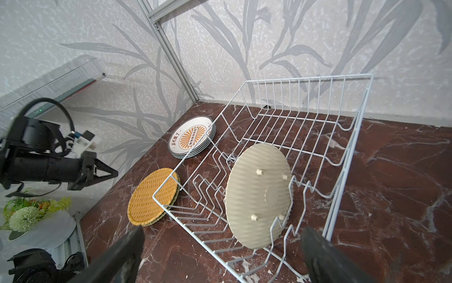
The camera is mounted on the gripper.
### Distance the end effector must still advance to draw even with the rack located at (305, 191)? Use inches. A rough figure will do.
8 in in the pointing direction.

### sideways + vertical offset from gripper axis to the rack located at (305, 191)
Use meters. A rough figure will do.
It's 0.17 m to the right and 0.15 m down.

